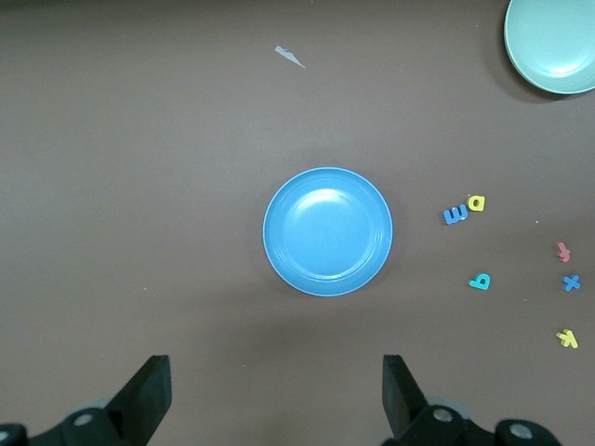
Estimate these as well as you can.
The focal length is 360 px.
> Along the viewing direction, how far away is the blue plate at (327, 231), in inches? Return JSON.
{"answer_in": 22.2}
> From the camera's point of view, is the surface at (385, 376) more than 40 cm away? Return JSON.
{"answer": false}
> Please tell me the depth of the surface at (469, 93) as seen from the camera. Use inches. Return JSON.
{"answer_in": 22.2}
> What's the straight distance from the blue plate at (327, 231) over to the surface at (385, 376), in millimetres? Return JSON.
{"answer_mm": 420}
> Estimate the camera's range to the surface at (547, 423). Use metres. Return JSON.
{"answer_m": 0.603}
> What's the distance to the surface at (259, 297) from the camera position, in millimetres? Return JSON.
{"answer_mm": 578}
